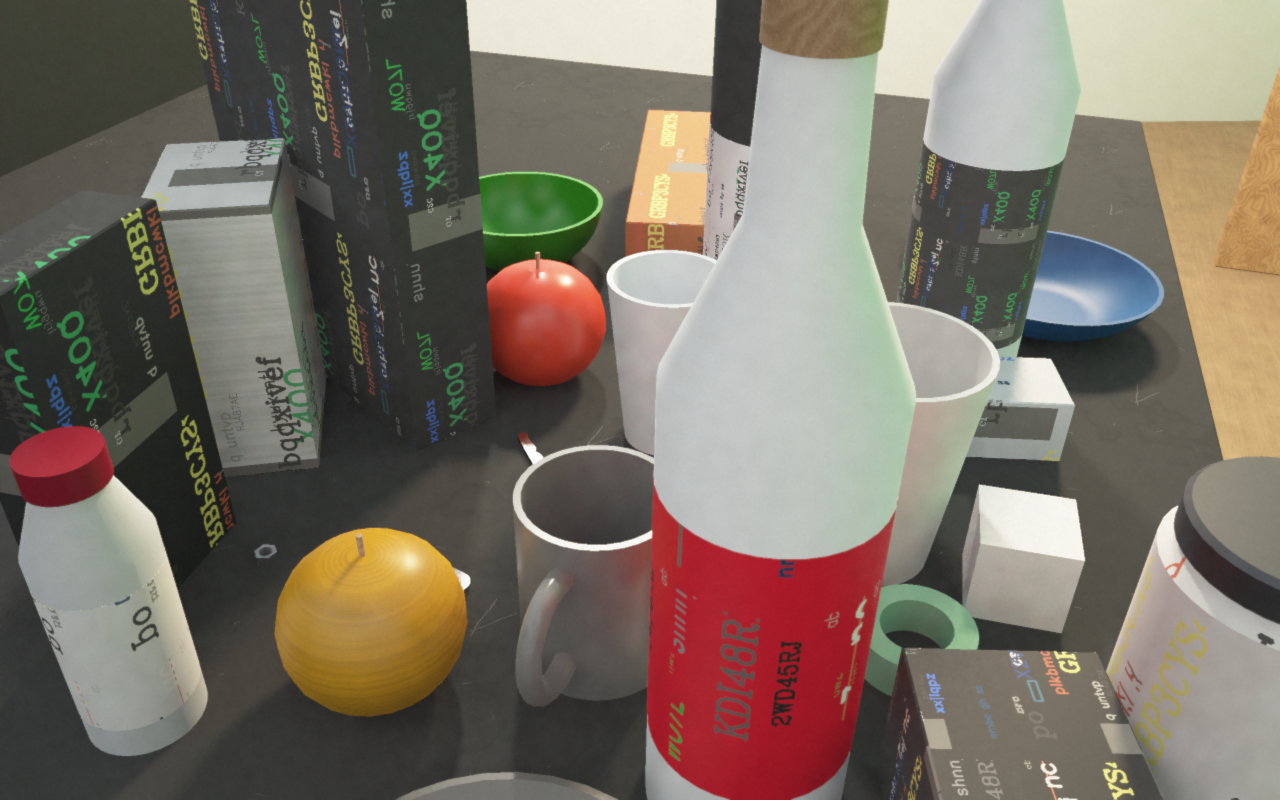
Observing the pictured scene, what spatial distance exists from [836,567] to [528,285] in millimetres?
350

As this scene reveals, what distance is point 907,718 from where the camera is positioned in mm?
376

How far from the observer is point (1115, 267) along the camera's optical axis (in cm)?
75.4

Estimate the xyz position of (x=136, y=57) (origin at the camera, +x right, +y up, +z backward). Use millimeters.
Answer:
(-497, 338, -1052)

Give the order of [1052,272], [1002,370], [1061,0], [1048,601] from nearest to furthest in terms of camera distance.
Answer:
[1048,601] < [1061,0] < [1002,370] < [1052,272]

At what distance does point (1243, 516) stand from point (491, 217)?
60.8 cm

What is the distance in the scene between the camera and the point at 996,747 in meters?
0.349

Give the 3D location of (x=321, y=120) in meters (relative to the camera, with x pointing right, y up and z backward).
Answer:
(-0.160, 0.140, -0.535)

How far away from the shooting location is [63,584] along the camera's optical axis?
37.3cm

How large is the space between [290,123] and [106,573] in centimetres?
28.0

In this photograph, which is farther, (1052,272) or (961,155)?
(1052,272)

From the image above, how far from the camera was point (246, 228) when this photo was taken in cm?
50.2

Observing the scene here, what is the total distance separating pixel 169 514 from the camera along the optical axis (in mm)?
487

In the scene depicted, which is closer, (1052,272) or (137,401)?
(137,401)

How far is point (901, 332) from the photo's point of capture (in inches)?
20.16

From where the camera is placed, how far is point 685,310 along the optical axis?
0.536 metres

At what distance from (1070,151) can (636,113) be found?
16.76 inches
